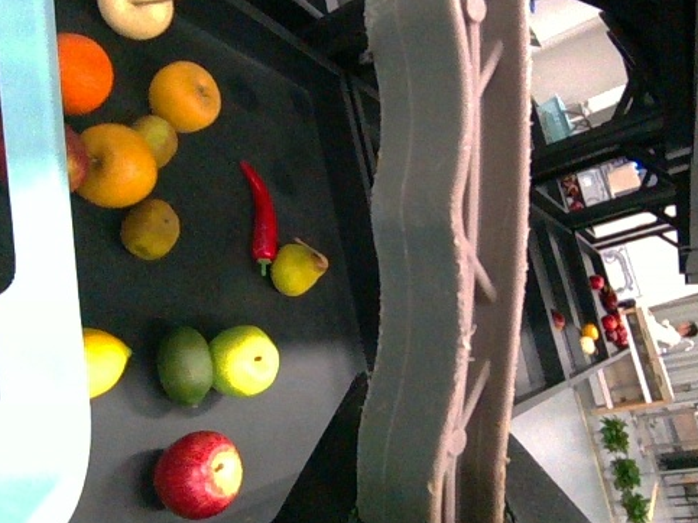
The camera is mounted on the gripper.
- Which is the far one, the light blue basket at (38, 308) or the lemon at (103, 361)?
- the lemon
- Of the grey basket handle at (35, 189) and pixel (428, 360), which is a longer way from the camera?
- the grey basket handle at (35, 189)
- Taking pixel (143, 512) as the closer one, how much farther is pixel (148, 132) (millimeters)? Roughly is fine.
- 102 millimetres
- Compute the norm of the vector from the light blue basket at (38, 308) to pixel (143, 512). Measure in millimeters. Roughly is fine.
- 368 millimetres
- Can you tell how far pixel (477, 353) is from the camera (millimeters)? Roughly is fine.
- 67 millimetres
